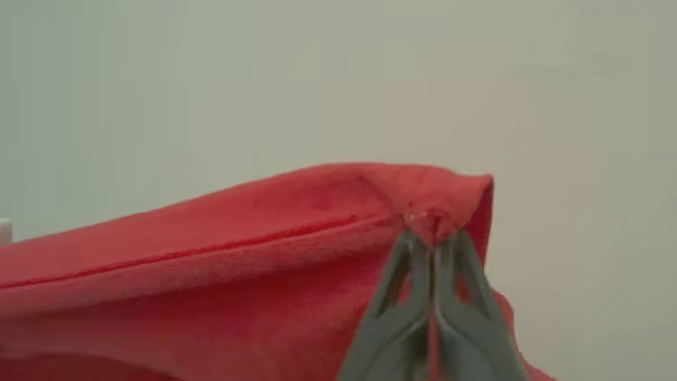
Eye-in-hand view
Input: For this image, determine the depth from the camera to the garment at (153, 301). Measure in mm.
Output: 145mm
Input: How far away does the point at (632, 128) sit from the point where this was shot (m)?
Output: 0.38m
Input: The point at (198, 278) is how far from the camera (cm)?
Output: 14cm
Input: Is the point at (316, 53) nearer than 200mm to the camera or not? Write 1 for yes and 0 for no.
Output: 0
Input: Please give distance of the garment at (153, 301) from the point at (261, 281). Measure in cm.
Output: 3cm
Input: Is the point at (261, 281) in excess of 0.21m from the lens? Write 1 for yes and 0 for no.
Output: 0
